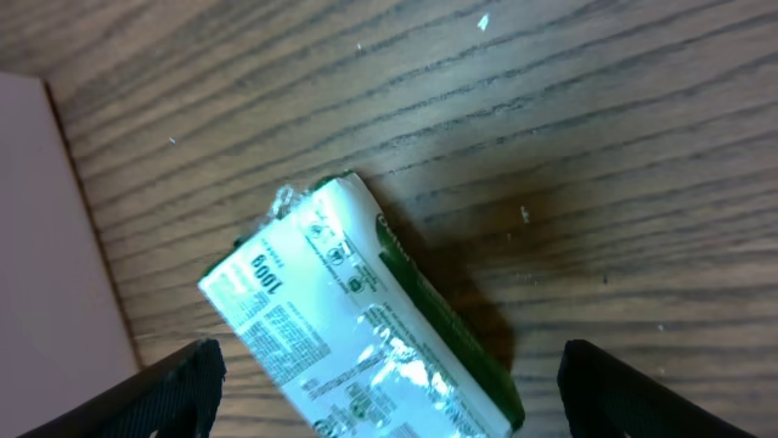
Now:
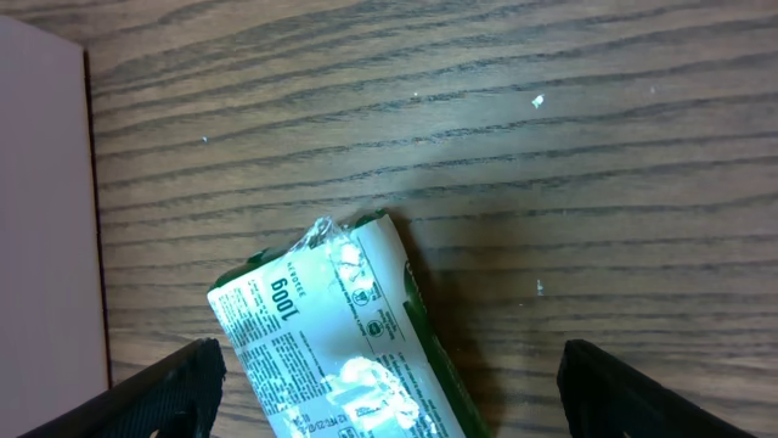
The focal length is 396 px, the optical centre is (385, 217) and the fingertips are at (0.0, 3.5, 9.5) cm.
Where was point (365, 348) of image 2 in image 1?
[350, 305]
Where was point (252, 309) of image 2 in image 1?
[240, 290]
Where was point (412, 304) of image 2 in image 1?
[389, 254]
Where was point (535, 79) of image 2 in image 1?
[475, 0]
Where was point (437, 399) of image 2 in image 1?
[431, 341]
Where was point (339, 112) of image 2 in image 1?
[290, 83]
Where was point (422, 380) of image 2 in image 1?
[412, 325]
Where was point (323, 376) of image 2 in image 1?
[320, 340]
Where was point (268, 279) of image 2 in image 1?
[247, 258]
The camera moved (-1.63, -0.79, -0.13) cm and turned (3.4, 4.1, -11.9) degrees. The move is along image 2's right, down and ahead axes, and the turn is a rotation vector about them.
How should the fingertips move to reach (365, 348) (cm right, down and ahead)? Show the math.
In image 1: (350, 305)
Lens distortion: small
With the camera's turn undone = (350, 305) rotated by (-3.4, -4.1, 11.9) degrees = (300, 319)
Parallax in x = 300 - 365 = -65 px
Pixels from centre = 300 - 385 = -85 px
Depth = (focal length * move right - pixels from centre * move ahead) / parallax = (396 * (-1.63) - (-85) * (-0.13)) / (-65) = (-645.48 - 11.05) / (-65) = -656.53 / (-65) = 10.1 cm
Right of the camera = (x - centre x) * depth / focal length = (365 - 385) * 10.1 / 396 = -0.5 cm
Down from the camera = (y - centre y) * depth / focal length = (348 - 217) * 10.1 / 396 = 3.3 cm
Offset = (right, down, depth) - fingertips = (-0.5, 3.3, 10.1) - (0.0, 3.5, 9.5) = (-0.5, -0.2, 0.6) cm
Between the fingers? maybe
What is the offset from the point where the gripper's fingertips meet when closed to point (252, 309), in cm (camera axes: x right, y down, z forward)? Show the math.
In image 1: (240, 290)
Lens distortion: small
With the camera's turn undone = (240, 290) rotated by (-3.4, -4.1, 11.9) degrees = (190, 281)
Parallax in x = 190 - 252 = -62 px
Pixels from centre = 190 - 385 = -195 px
Depth = (focal length * move right - pixels from centre * move ahead) / parallax = (396 * (-1.63) - (-195) * (-0.13)) / (-62) = (-645.48 - 25.35) / (-62) = -670.83 / (-62) = 10.8 cm
Right of the camera = (x - centre x) * depth / focal length = (252 - 385) * 10.8 / 396 = -3.6 cm
Down from the camera = (y - centre y) * depth / focal length = (309 - 217) * 10.8 / 396 = 2.5 cm
Offset = (right, down, depth) - fingertips = (-3.6, 2.5, 10.8) - (0.0, 3.5, 9.5) = (-3.6, -1.0, 1.3) cm
Between the fingers? no
